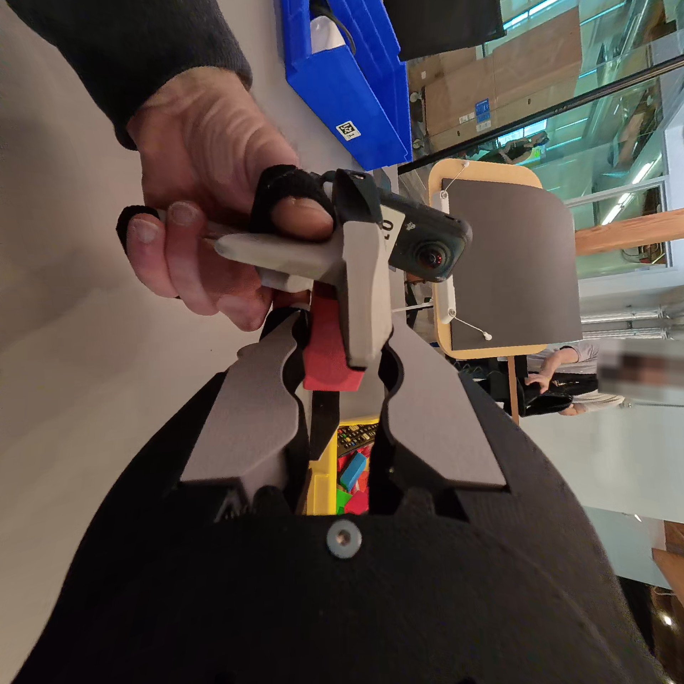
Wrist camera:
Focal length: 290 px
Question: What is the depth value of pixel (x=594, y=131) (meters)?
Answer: It's 4.051m away.

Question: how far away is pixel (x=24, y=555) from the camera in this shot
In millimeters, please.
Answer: Roughly 170mm from the viewpoint.

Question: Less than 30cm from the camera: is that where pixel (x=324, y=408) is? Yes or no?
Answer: yes

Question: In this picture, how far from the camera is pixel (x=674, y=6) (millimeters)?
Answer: Estimated at 3188mm.

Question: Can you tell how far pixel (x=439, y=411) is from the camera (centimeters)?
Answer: Depth: 8.0cm.

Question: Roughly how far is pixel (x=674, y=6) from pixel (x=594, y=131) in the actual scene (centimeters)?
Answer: Roughly 115.7cm.

